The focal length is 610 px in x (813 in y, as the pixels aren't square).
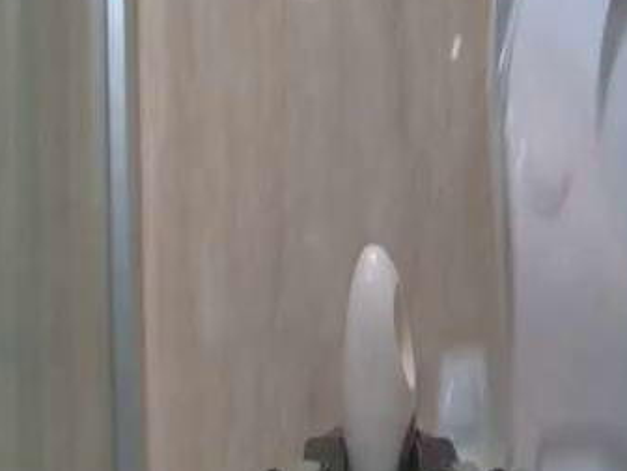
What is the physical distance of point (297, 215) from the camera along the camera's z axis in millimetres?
790

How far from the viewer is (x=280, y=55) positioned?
2.674 feet

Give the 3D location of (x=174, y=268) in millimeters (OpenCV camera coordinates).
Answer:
(-176, 32, 775)

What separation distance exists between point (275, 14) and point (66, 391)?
0.440 meters

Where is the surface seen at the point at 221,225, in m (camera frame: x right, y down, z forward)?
(-0.119, -0.008, 0.785)

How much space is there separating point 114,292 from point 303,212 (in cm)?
24.1

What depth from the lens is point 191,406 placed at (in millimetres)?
754

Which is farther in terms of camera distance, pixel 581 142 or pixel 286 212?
pixel 286 212

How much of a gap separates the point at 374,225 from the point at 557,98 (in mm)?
323

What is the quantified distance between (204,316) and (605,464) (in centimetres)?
49.4

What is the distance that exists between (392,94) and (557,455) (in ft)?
1.562

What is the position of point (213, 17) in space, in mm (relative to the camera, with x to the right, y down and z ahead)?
(-132, -214, 817)

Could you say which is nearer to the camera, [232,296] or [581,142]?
[581,142]

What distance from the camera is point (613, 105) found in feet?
1.821

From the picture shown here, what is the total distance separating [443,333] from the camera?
2.561ft

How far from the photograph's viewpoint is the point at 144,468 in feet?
2.444

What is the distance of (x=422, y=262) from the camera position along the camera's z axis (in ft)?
2.593

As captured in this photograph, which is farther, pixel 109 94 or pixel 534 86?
pixel 109 94

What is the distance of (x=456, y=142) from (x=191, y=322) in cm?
39.0

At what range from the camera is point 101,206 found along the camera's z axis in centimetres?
73.3

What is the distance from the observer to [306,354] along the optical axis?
0.768 metres
